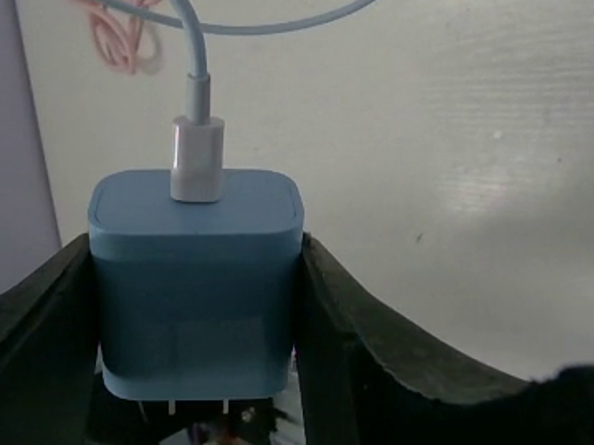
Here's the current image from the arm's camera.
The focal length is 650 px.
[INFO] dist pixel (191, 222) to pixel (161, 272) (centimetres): 1.1
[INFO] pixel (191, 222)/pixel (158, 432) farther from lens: pixel (158, 432)
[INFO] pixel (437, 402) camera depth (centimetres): 6.0
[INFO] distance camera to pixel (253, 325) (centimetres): 13.2
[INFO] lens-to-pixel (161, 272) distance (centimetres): 12.4
